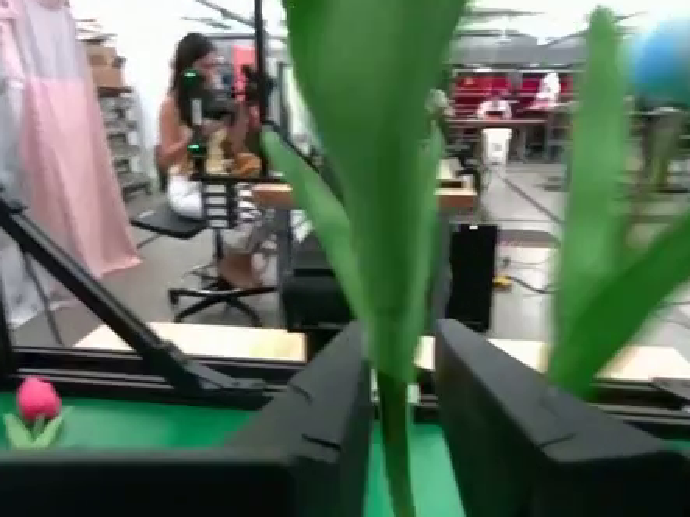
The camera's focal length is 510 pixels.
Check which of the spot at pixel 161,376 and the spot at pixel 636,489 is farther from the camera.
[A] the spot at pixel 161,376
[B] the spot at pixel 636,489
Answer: A
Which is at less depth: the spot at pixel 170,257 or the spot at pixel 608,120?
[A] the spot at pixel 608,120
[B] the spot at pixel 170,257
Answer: A
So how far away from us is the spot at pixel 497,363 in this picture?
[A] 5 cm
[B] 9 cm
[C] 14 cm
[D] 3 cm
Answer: B
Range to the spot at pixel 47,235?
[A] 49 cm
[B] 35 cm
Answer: A
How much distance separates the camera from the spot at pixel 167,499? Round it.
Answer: 3 cm
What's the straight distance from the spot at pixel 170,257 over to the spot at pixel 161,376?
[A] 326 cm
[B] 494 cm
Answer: A
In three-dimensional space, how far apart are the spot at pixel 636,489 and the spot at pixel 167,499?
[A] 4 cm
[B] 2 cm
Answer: A
